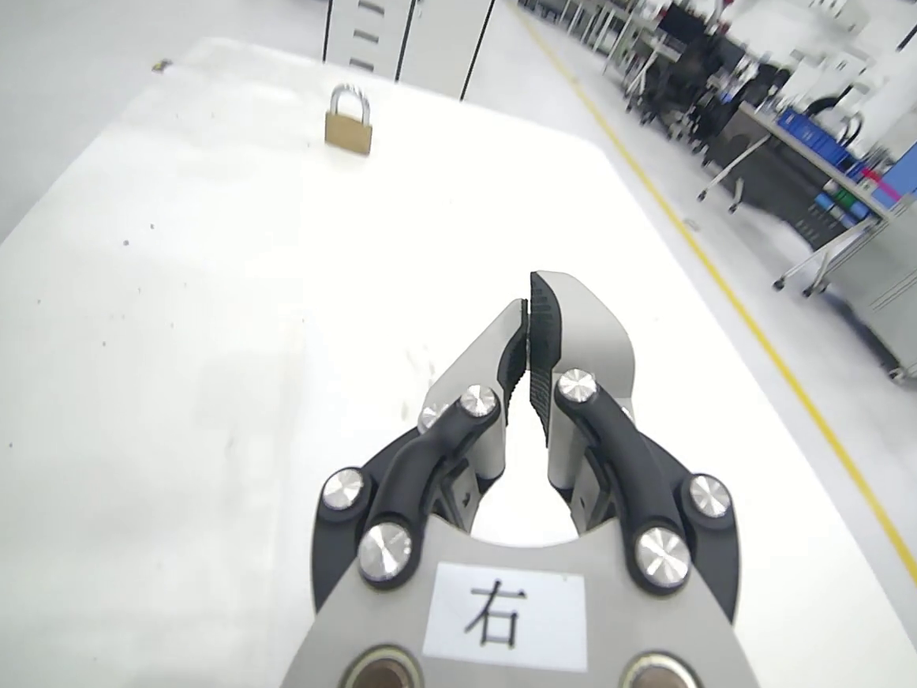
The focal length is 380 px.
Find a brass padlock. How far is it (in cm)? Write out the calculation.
Pixel: (345, 132)
Opposite edges: (325, 118), (368, 120)
Span in pixels = √((368 − 325)² + (120 − 118)²) = 43 px
Real span ≈ 4.4 cm
Depth = focal length × real span ÷ span in pixels = 380 × 4.4 ÷ 43 = 38.9 cm
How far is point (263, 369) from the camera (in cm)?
21.3
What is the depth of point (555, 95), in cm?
391.7
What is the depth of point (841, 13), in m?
4.443
